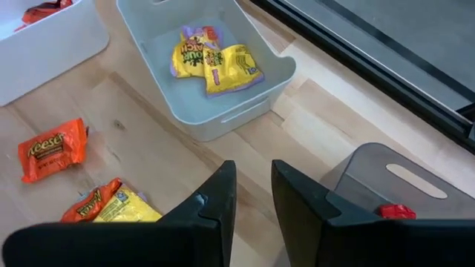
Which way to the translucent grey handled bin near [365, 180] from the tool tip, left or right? right
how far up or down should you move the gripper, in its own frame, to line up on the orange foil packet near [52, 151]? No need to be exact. 0.06 m down
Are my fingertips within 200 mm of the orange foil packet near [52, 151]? no
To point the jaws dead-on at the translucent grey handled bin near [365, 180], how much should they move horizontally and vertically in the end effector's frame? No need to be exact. 0.14 m right, 0.10 m down
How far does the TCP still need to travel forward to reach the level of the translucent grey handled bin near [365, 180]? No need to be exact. 0.15 m
